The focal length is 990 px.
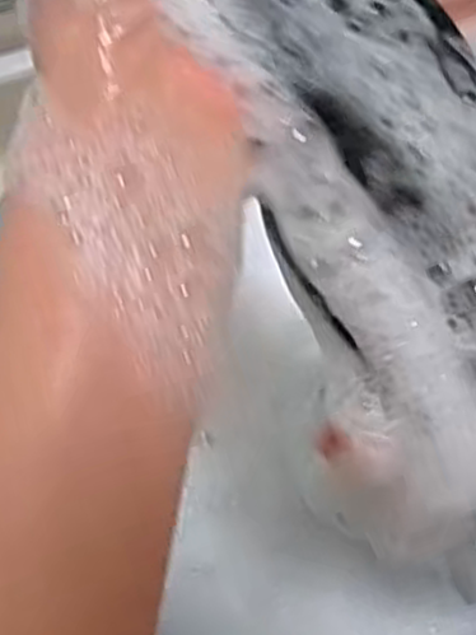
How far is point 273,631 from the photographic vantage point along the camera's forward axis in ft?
1.76

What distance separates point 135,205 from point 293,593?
36.8cm

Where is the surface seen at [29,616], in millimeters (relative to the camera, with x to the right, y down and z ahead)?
(-41, 59, 207)

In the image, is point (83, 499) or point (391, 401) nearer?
point (83, 499)

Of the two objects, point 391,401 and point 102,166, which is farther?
point 391,401

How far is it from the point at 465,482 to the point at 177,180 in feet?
0.44

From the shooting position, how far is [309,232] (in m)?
0.26

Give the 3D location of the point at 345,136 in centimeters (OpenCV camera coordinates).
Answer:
(2.7, -4.5, 24.0)

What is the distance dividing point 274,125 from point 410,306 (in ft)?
0.21

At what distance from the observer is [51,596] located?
0.21m

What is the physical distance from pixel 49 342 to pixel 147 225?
0.109 ft

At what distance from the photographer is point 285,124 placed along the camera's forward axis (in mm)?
240

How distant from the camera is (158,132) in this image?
0.23m

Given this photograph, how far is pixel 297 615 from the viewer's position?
0.54m

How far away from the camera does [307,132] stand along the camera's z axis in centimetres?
24.0

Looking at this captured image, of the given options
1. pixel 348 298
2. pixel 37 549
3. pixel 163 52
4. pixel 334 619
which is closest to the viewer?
pixel 37 549

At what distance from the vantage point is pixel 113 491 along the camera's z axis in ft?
0.71

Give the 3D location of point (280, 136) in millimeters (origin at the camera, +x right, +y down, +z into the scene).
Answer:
(11, -45, 242)

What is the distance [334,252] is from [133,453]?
3.06 inches

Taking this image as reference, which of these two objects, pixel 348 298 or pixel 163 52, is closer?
pixel 163 52

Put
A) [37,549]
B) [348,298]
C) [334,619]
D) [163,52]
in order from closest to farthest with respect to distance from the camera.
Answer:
[37,549] → [163,52] → [348,298] → [334,619]

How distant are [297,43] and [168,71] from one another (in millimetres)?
32

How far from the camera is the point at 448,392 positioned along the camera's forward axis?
0.916 ft
